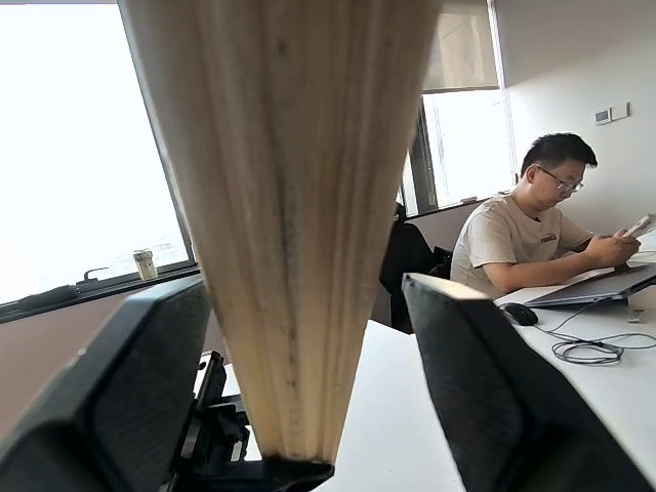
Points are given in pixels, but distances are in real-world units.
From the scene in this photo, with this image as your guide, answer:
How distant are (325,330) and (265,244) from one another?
32mm

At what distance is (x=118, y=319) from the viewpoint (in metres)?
0.07

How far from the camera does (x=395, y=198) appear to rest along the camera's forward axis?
0.07 metres

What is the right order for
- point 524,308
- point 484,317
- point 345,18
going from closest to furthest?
1. point 345,18
2. point 484,317
3. point 524,308

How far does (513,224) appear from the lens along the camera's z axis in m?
1.08

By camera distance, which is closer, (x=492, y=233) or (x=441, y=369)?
(x=441, y=369)

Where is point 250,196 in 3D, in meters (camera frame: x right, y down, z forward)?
(-0.014, -0.013, 0.061)

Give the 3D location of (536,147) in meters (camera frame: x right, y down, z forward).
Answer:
(0.711, -0.389, 1.033)

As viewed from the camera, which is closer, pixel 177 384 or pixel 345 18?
pixel 345 18

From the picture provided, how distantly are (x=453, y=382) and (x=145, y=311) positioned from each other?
73 millimetres

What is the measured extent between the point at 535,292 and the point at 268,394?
1066 mm

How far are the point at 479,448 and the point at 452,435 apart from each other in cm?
1.1

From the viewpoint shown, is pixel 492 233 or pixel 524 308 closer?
pixel 524 308

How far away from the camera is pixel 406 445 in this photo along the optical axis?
17.96 inches

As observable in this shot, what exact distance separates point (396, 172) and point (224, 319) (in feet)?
0.19

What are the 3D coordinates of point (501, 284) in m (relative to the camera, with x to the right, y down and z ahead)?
(0.600, 0.067, 1.041)

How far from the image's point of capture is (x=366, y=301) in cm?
8.6

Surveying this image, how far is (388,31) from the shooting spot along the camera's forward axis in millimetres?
46

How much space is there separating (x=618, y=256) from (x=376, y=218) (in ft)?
3.75

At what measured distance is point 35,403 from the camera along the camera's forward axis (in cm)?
5.3

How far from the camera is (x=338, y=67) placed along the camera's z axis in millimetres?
48

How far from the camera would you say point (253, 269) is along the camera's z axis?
74mm

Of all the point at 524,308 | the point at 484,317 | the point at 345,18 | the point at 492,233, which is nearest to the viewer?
the point at 345,18
